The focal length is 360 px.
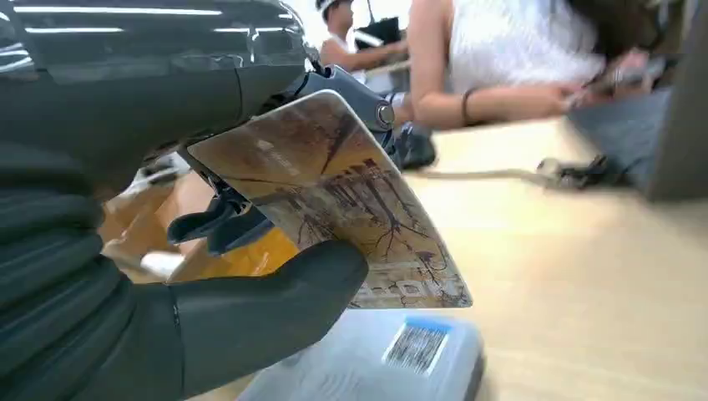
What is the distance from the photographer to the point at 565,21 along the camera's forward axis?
1.887ft

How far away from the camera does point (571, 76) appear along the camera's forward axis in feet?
1.89

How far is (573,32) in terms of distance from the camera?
577 mm

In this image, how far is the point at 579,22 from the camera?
57.4 centimetres

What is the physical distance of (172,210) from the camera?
0.35 m

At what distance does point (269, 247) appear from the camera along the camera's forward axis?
8.54 inches

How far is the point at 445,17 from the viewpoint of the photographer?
64.4 cm

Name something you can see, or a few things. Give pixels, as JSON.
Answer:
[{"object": "grey sensor", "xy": [392, 360]}, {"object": "card", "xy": [334, 217]}]
